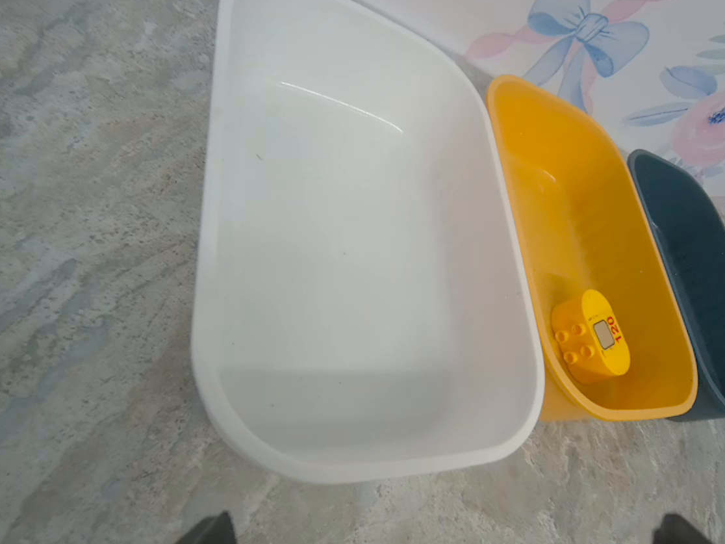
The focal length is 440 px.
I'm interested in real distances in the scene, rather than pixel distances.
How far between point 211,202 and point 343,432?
11.9 cm

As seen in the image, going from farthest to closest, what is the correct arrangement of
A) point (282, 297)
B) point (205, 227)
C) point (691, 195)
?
point (691, 195)
point (282, 297)
point (205, 227)

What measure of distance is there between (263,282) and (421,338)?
0.096 meters

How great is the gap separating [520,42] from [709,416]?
37.9 cm

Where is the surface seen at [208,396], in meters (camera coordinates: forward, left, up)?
(0.149, 0.047, -0.037)

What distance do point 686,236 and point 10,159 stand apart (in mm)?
557

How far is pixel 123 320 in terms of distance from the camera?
212 mm

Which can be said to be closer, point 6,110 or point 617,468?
point 6,110

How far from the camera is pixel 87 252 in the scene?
0.218 m

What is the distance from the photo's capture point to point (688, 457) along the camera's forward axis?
1.096 ft

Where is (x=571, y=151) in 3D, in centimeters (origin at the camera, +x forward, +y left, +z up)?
(37.7, -19.3, 10.4)

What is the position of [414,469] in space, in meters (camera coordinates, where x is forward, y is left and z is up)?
(0.164, -0.021, -0.071)

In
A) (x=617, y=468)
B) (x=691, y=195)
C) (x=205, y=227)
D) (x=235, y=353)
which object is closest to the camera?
(x=205, y=227)

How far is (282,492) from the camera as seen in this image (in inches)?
8.09

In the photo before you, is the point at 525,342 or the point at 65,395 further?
the point at 525,342

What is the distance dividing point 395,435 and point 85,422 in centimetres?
13.4

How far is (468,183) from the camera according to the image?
28.4cm

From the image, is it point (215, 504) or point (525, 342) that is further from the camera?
point (525, 342)

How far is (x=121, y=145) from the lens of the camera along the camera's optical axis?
246 mm

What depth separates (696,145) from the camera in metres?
0.552

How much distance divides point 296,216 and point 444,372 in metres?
0.123

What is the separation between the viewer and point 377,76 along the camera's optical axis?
299 mm

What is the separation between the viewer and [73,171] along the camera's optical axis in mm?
231
